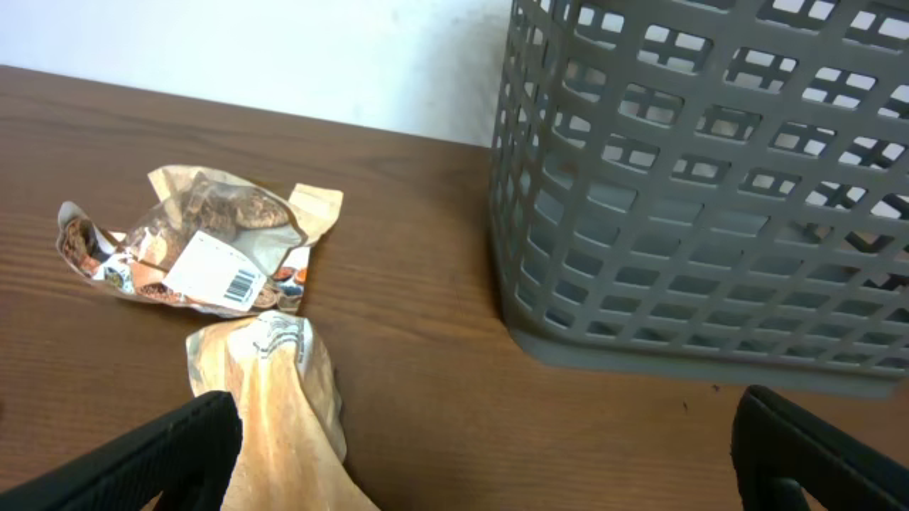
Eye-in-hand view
What distance separates the barcode label located at (x=216, y=276) from the camera?
Answer:
Maybe 274 millimetres.
I need the approach-axis distance from the fingertips to the pale tan packet located at (x=257, y=356).
Answer:
About 104 millimetres.
Is the barcode label located at (x=216, y=276) rightward of where the gripper currently is? (yes/no)
Answer:
No
How far should the hand move laterally to line up with the pale tan packet located at (x=257, y=356)?
Answer:
94 millimetres left or so.
